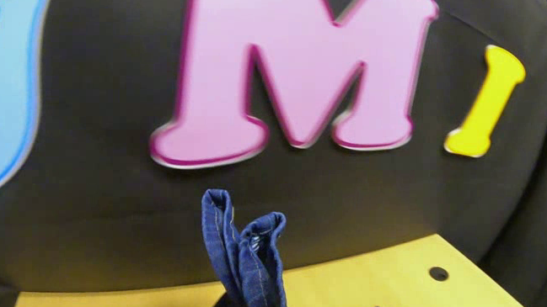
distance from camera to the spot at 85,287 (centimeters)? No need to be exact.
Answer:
35 centimeters.
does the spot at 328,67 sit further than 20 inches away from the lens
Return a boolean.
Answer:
False
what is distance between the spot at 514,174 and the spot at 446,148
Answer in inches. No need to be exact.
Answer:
17 inches.
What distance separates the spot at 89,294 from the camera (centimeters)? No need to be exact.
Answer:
37 centimeters.
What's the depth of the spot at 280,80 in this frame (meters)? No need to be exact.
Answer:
0.29 meters.
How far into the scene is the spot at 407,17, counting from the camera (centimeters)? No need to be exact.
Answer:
28 centimeters.
